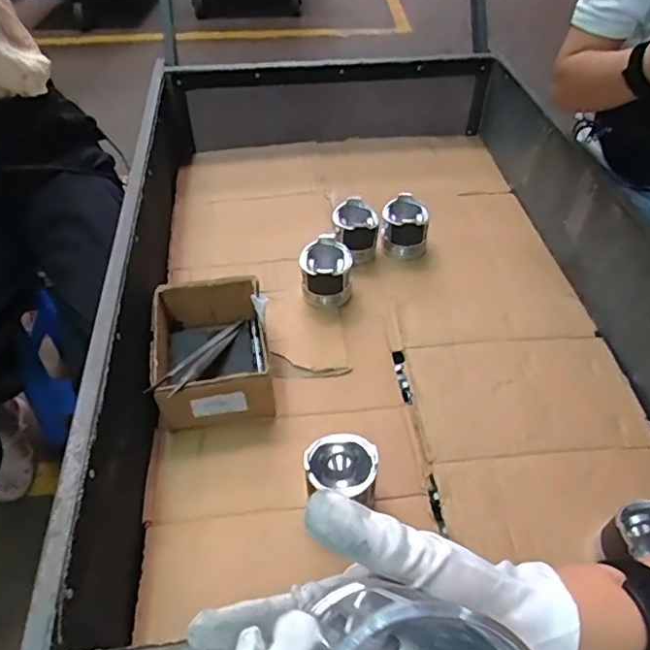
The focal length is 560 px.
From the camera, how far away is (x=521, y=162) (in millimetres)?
1191

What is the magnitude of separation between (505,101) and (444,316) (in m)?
0.605

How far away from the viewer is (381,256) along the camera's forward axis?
104.2 cm

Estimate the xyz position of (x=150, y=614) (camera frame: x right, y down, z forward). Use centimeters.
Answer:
(-19.2, 31.9, 61.4)

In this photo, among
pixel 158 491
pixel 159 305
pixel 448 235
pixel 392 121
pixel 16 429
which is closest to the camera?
pixel 158 491

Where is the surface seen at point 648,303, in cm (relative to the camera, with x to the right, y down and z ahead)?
(46.7, -3.2, 79.0)

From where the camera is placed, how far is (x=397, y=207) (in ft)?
3.428

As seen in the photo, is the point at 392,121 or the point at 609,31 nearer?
the point at 609,31

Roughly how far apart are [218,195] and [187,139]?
182 millimetres

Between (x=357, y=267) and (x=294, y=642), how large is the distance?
840 mm

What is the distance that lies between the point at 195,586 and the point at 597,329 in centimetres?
72.8

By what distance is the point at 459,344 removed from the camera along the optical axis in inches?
34.74

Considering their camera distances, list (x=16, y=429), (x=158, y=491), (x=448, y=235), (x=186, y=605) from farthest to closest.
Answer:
(x=16, y=429) → (x=448, y=235) → (x=158, y=491) → (x=186, y=605)

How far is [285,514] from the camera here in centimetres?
69.5

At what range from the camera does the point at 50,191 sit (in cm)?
90.1

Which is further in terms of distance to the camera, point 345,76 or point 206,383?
point 345,76

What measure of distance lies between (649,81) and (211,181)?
81.7 centimetres

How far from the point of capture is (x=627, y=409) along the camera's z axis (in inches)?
31.42

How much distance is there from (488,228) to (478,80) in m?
0.435

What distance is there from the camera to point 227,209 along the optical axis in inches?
45.81

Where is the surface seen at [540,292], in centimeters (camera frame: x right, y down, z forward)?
(39.3, -5.9, 100.3)

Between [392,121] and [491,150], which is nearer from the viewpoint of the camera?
[491,150]

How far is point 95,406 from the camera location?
566mm
